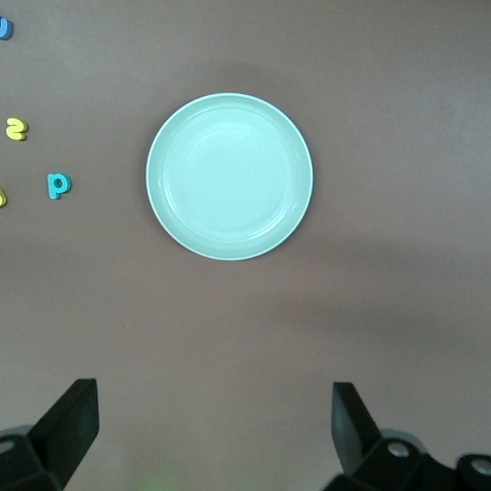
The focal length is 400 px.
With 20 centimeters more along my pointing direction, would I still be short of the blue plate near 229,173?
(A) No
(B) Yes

(B) Yes

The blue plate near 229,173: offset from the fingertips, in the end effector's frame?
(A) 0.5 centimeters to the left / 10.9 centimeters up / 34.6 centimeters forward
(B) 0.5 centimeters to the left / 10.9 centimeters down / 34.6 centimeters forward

(A) 0.5 centimeters to the left / 10.9 centimeters up / 34.6 centimeters forward

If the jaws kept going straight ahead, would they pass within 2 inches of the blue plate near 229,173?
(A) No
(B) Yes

(A) No

